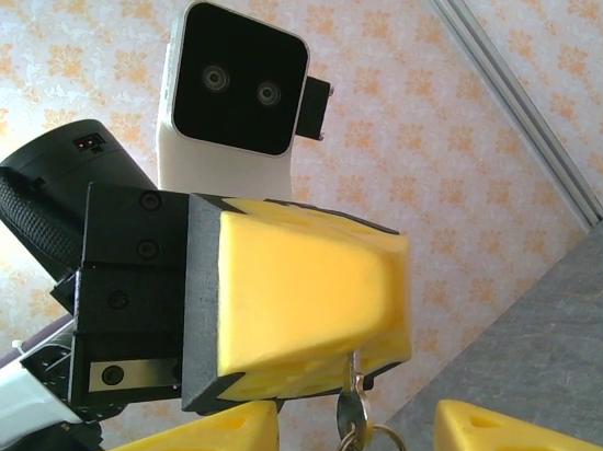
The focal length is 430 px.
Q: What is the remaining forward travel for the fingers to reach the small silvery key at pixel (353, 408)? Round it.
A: 0.01 m
